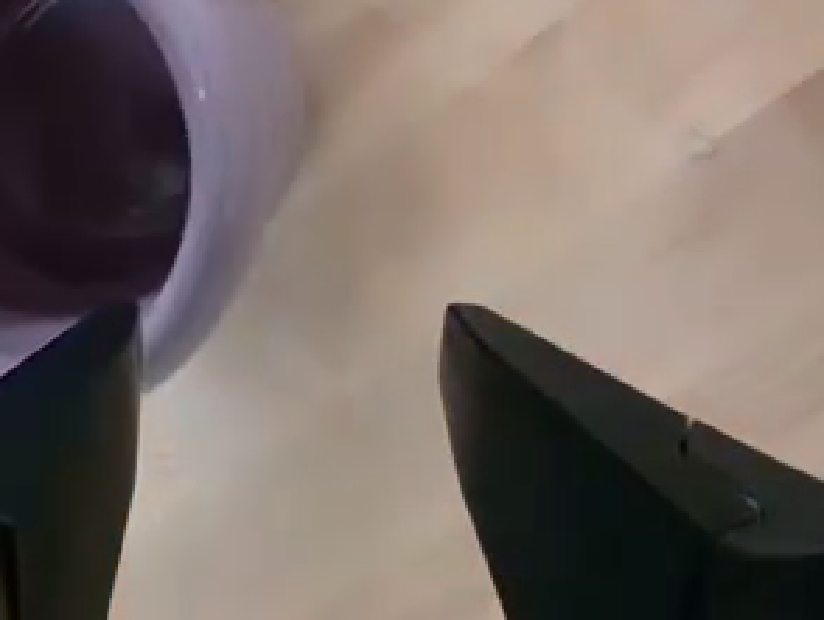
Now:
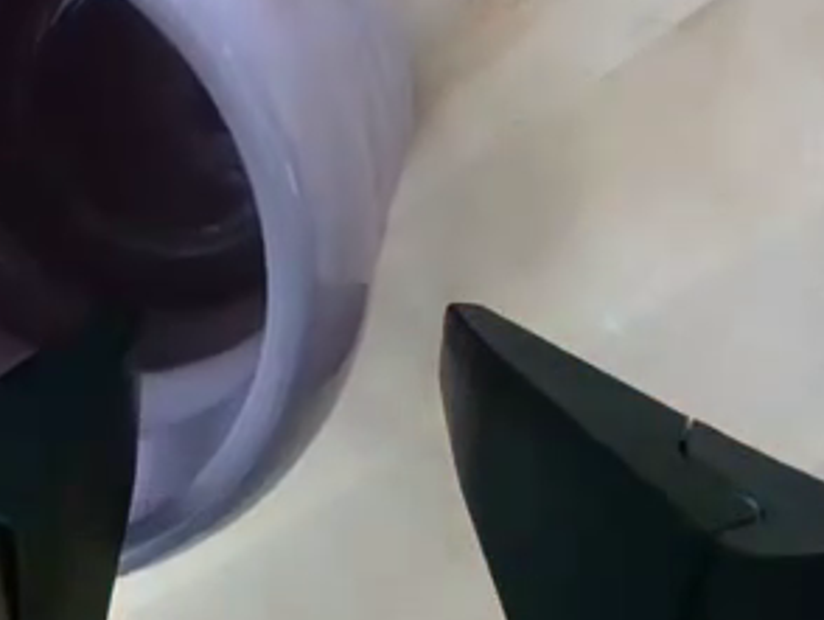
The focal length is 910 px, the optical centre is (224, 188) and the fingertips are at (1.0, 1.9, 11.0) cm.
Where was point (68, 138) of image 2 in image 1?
[20, 130]
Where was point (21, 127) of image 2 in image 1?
out of view
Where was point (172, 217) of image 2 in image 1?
[103, 200]
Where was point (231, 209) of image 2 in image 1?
[152, 193]
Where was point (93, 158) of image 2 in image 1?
[40, 148]
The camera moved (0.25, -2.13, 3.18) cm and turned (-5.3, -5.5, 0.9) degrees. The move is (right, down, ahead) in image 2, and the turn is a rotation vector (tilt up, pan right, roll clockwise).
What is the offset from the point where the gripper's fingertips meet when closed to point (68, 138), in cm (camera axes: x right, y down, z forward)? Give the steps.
Same point in image 1: (20, 130)
Lens distortion: small
With the camera's turn undone = (20, 130) rotated by (5.3, 5.5, -0.9) degrees = (107, 49)
Shift in y = 49 - 138 = -89 px
Pixels from centre = 49 - 188 = -139 px
Depth = (focal length × move down - pixels from centre × move ahead) / shift = (910 × (-2.13) - (-139) × 3.18) / (-89) = (-1938.3 - (-442.02)) / (-89) = -1496.28 / (-89) = 16.8 cm
Right of the camera = (x - centre x) × depth / focal length = (68 - 224) × 16.8 / 910 = -2.9 cm
Down from the camera = (y - centre y) × depth / focal length = (138 - 188) × 16.8 / 910 = -0.9 cm
From the fingertips = (right, down, depth) - fingertips = (-2.9, -0.9, 16.8) - (1.0, 1.9, 11.0) = (-3.9, -2.8, 5.8) cm
Between the fingers? no
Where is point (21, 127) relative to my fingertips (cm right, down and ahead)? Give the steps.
Same point in image 1: out of view, so can't triangulate
Depth ≈ 15.8 cm
Right of the camera = (x - centre x) × depth / focal length = (21 - 224) × 15.8 / 910 = -3.5 cm
Down from the camera = (y - centre y) × depth / focal length = (127 - 188) × 15.8 / 910 = -1.1 cm
From the fingertips = (right, down, depth) - fingertips = (-3.5, -1.1, 15.8) - (1.0, 1.9, 11.0) = (-4.5, -3.0, 4.8) cm
Between the fingers? no
